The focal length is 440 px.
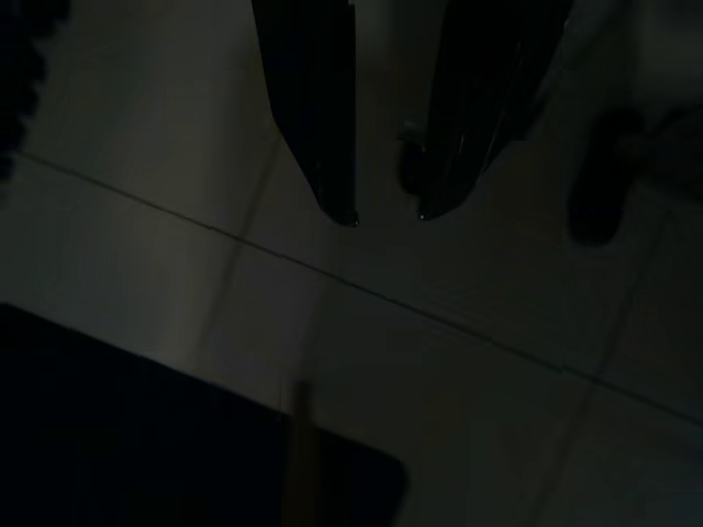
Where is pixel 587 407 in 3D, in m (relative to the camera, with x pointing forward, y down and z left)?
(0.698, 0.220, -0.380)

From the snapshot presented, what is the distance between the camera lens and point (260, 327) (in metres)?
0.683

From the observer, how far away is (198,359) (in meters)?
0.686

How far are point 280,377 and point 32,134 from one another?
1.739 feet

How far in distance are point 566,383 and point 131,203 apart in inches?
29.00

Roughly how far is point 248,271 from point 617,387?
0.613 m

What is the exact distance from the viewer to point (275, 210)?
0.667 meters

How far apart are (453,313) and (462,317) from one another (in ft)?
0.056

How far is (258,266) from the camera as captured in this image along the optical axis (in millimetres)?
675

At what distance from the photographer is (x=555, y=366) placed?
2.260ft

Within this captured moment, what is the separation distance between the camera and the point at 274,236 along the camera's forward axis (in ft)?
2.203

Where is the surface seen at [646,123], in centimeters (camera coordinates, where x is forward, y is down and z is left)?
(63.4, -21.6, -43.2)

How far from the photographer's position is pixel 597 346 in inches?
26.96

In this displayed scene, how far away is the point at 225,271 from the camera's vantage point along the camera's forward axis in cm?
67.6

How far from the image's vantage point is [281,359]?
68.7 cm

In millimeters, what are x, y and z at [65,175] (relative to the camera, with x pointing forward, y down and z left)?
(665, -147, 438)

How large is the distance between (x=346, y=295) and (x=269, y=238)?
5.80 inches

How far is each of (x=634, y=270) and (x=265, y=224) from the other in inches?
22.50
